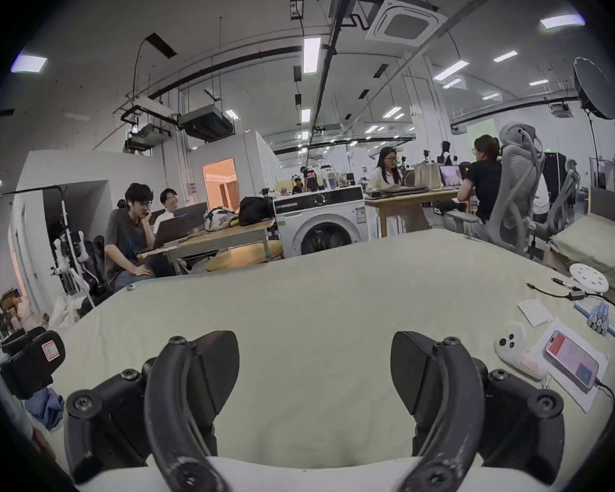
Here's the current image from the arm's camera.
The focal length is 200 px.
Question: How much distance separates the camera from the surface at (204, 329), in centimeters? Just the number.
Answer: 46.4

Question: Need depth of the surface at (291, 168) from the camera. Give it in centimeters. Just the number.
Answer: 753.9

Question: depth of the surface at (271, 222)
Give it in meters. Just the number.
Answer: 1.083

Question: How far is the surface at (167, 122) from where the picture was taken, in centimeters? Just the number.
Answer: 371.8

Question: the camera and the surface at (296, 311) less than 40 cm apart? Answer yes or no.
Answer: no

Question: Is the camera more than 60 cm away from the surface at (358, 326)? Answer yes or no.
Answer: no

